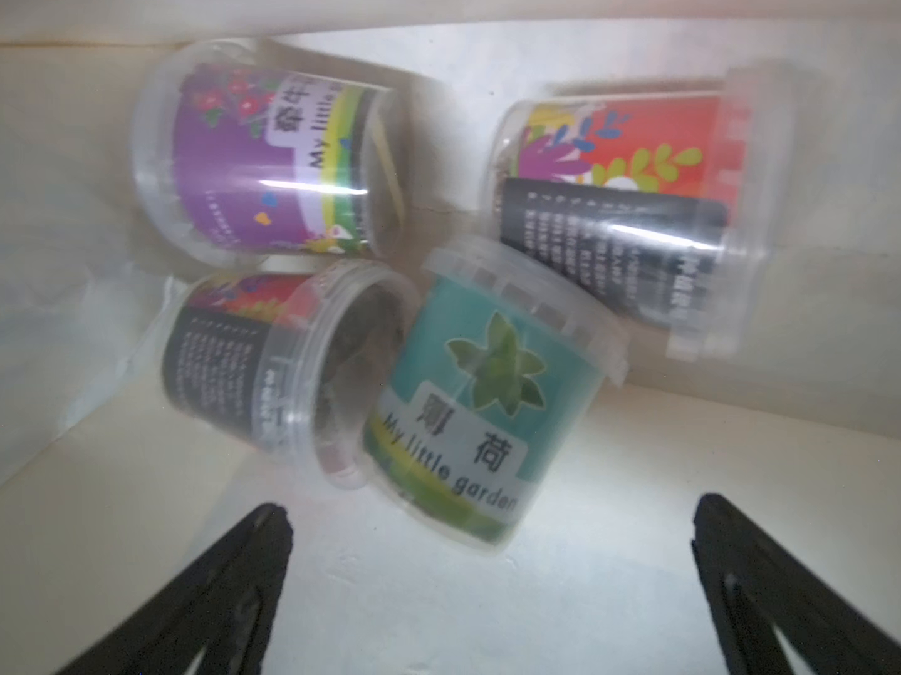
- If we want the red-labelled jar at pixel (620, 197) and the dark-labelled jar at pixel (257, 354) less likely to touch, which way should the red-labelled jar at pixel (620, 197) be nudged sideways in the picture, right or left?
= right
- If the photo were rotated 180 degrees, would the purple-labelled jar at pixel (269, 163) be to the left or right of the red-labelled jar at pixel (620, 197)?
= right
- Taking image rows numbered from the top, is the row of the purple-labelled jar at pixel (269, 163) minus the row of the dark-labelled jar at pixel (257, 354) positive or negative?
= negative
- From the wrist camera's view, which side of the purple-labelled jar at pixel (269, 163) faces away from the gripper: left or right?
= left
